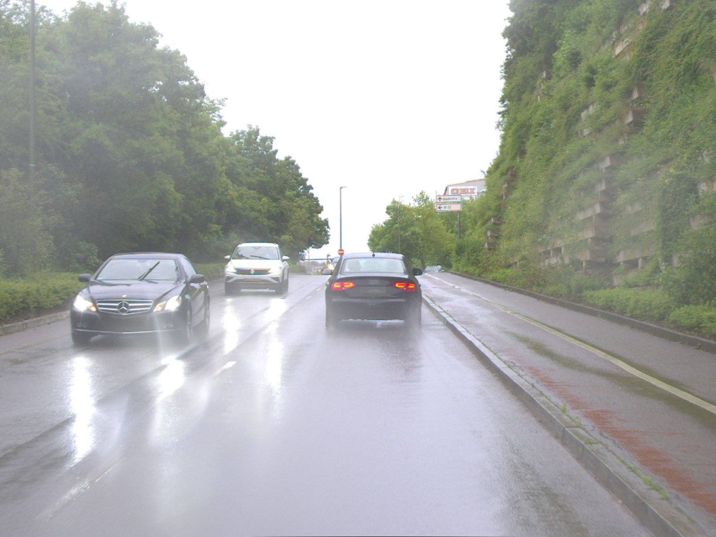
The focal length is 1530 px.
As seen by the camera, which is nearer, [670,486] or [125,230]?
[670,486]

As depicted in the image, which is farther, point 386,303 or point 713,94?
point 713,94

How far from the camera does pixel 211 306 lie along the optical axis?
24.6 m

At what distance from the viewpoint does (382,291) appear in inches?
1060

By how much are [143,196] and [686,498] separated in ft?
119

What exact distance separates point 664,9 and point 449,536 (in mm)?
34069

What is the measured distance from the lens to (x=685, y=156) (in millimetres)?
32755

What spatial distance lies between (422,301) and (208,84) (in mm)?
26525

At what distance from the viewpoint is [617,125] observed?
138 feet

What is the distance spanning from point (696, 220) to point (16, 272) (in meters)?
13.0

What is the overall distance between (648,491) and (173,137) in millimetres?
35514

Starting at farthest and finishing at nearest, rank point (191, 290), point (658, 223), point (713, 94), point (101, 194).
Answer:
point (101, 194)
point (658, 223)
point (713, 94)
point (191, 290)

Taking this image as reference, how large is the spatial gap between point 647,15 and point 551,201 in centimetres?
905

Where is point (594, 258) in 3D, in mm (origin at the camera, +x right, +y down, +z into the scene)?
(5925, -244, 38281)

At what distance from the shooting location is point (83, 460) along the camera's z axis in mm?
10483

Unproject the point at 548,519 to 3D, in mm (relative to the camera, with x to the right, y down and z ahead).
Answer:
(1054, 1378, 8476)

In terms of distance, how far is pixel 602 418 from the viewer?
12.5 meters

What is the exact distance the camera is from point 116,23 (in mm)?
44427

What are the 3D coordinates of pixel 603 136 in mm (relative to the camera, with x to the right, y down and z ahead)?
(7185, -3849, 44897)

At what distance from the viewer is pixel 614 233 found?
126 feet

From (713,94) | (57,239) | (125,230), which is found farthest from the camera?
(125,230)

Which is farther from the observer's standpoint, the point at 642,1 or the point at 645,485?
the point at 642,1

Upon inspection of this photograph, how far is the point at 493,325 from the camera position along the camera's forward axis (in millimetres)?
25708
